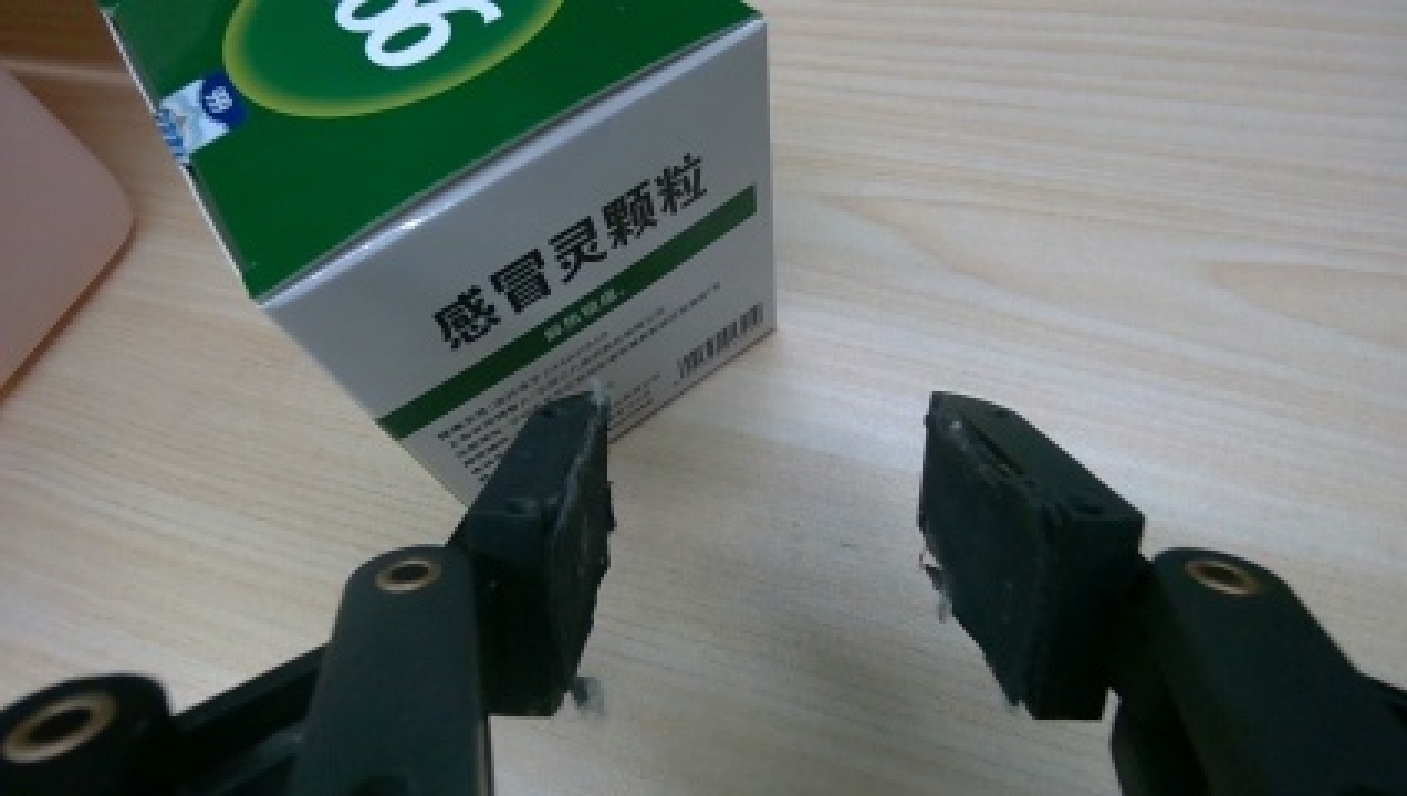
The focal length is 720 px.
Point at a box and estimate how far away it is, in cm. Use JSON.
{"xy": [476, 167], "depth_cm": 8.9}
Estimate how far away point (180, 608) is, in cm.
14.6
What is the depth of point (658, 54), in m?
0.10
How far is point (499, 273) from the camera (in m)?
0.10
